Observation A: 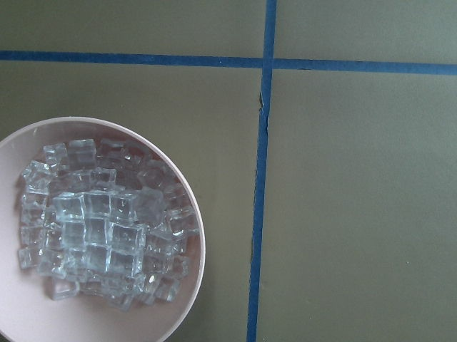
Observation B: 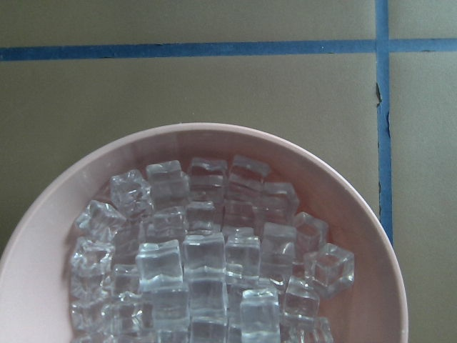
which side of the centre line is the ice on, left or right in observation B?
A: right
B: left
B
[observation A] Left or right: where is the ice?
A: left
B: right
A
